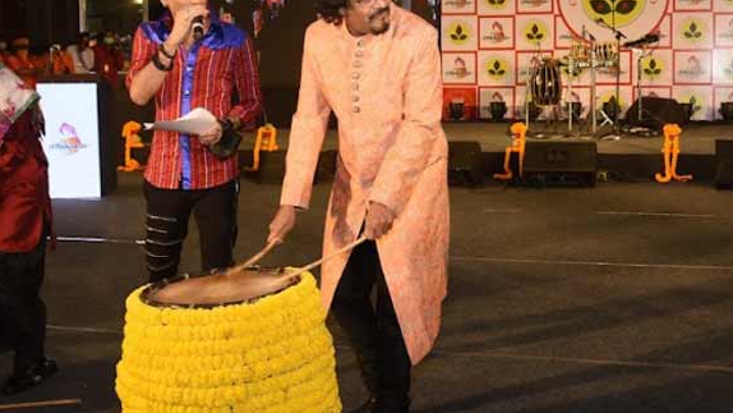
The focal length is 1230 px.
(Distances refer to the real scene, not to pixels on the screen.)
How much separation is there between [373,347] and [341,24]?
939mm

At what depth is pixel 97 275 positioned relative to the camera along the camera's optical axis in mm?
6323

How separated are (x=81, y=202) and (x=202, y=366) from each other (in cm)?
688

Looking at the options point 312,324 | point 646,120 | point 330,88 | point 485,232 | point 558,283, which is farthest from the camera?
point 646,120

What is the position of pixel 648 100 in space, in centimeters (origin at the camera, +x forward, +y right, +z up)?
(1320, 305, 115)

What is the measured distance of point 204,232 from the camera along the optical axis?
3.88 metres

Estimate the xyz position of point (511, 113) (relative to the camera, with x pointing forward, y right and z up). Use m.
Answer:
(14.12, 1.67, 1.08)

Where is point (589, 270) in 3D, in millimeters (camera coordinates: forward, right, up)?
(6270, 1147, -329)

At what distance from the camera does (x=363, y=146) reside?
3.36m

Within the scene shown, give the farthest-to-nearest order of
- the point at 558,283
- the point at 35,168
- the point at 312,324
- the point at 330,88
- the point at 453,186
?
the point at 453,186, the point at 558,283, the point at 35,168, the point at 330,88, the point at 312,324

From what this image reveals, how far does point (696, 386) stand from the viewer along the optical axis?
4.09 metres

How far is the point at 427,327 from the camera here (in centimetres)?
342

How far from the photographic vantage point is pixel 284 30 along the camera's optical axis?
14818mm

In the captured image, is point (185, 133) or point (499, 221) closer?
point (185, 133)

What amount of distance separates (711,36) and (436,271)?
10.9 metres

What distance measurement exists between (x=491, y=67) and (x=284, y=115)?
260 cm

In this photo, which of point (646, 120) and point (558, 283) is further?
point (646, 120)

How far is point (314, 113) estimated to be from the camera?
349 cm

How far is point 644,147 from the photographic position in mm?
11054

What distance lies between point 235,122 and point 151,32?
0.38 m

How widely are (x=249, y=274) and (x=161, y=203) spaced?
3.07ft

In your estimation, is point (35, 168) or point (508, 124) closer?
point (35, 168)

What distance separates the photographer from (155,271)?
12.7ft
